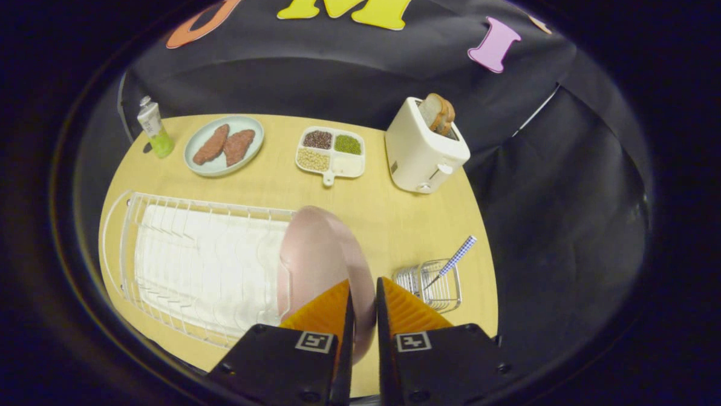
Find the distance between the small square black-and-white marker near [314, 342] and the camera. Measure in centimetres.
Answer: Depth: 6.0 cm.
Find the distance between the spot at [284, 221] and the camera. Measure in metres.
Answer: It's 0.331 m away.
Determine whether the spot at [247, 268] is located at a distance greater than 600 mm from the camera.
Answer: no
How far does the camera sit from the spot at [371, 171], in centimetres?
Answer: 48.4 cm from the camera.
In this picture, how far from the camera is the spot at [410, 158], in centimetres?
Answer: The depth is 38.9 cm.
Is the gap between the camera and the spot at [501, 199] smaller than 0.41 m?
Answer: no
